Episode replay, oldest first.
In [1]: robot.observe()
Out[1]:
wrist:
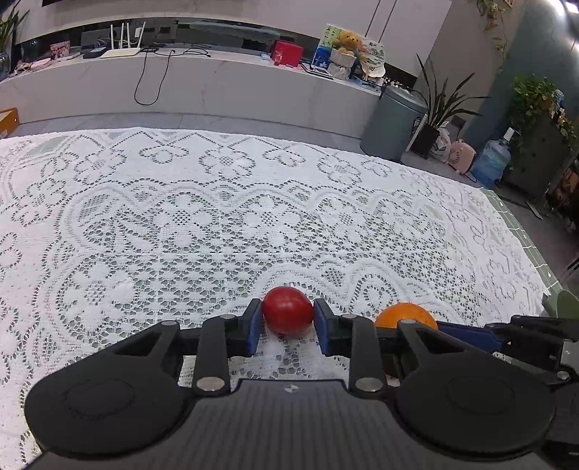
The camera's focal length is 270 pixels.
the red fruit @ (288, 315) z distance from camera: 6 inches
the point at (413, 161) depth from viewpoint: 62 inches
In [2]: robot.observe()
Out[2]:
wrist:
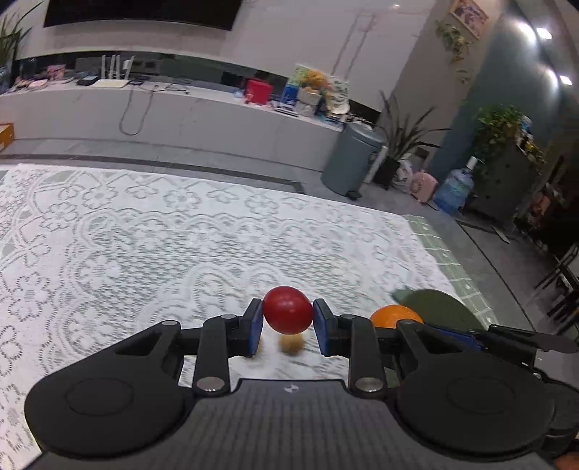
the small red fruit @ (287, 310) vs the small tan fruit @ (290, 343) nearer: the small red fruit
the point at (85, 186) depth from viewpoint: 14 inches
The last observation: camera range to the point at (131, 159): 45 inches
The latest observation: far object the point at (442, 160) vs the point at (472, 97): the point at (442, 160)
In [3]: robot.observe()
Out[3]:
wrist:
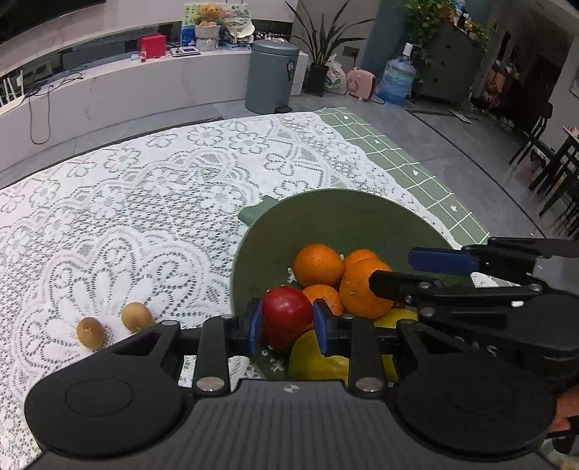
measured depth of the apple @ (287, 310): 6 inches
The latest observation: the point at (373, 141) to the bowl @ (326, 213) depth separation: 10 inches
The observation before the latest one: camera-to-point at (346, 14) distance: 48 inches
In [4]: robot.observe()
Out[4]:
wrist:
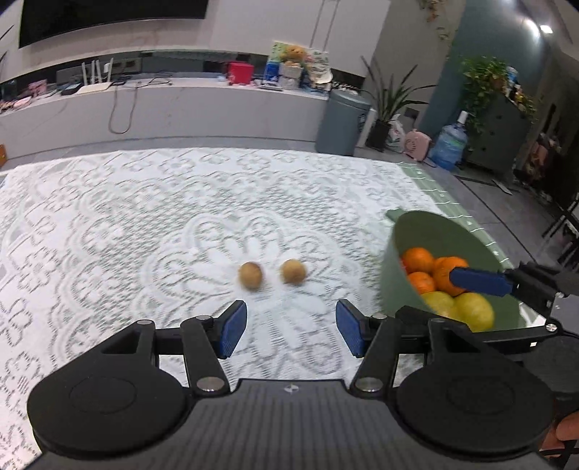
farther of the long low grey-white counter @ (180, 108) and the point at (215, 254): the long low grey-white counter @ (180, 108)
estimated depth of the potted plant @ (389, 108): 68 inches
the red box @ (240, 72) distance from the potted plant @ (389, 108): 43 inches
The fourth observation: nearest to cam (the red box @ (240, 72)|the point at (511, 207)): the red box @ (240, 72)
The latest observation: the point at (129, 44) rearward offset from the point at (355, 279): 28 inches
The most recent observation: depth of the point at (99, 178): 14 inches
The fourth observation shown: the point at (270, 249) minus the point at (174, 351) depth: 9 inches
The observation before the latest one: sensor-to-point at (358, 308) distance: 8 inches
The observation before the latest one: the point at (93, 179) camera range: 12 inches
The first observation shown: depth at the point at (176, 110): 45 inches
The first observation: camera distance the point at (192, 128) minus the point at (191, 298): 37 inches
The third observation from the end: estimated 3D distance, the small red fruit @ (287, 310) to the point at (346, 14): 72 inches
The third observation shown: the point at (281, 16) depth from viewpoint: 52 inches
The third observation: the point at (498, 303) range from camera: 4 inches
